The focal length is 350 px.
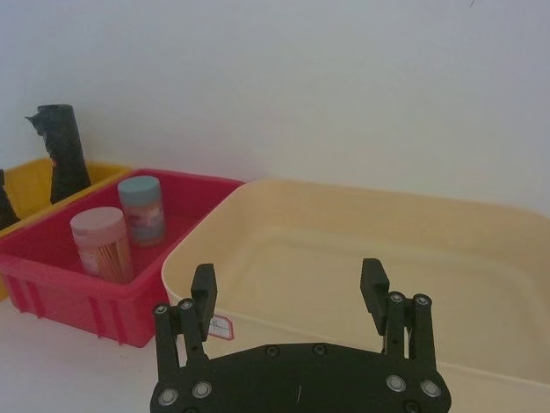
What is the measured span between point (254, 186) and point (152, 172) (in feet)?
0.524

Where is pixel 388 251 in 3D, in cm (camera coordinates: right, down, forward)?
(14.0, 5.6, 42.4)

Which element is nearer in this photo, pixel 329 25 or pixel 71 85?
pixel 329 25

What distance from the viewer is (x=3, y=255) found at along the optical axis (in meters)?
0.308

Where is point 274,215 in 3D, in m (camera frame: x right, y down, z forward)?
(-0.001, 0.012, 0.465)

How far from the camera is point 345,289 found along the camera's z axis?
1.226 feet

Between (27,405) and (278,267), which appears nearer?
(27,405)

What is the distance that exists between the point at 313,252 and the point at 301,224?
0.046 metres

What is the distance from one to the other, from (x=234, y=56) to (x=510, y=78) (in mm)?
290

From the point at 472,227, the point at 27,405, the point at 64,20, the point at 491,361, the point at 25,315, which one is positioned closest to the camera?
the point at 27,405

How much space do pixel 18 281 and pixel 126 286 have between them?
12.2 centimetres

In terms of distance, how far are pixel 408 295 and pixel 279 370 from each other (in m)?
0.288

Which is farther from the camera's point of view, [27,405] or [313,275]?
[313,275]

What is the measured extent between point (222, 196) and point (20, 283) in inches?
9.50

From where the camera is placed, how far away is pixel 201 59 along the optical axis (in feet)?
1.390

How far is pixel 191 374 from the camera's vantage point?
0.354 feet

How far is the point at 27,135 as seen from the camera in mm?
574

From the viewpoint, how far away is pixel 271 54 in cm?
39.3

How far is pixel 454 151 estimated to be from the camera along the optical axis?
0.365 m

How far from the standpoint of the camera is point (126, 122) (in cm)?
50.0

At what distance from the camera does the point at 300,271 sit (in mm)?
401

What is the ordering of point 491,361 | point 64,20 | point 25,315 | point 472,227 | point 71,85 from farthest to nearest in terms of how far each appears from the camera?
point 71,85
point 64,20
point 472,227
point 25,315
point 491,361

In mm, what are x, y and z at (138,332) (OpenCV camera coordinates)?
(-117, 108, 293)
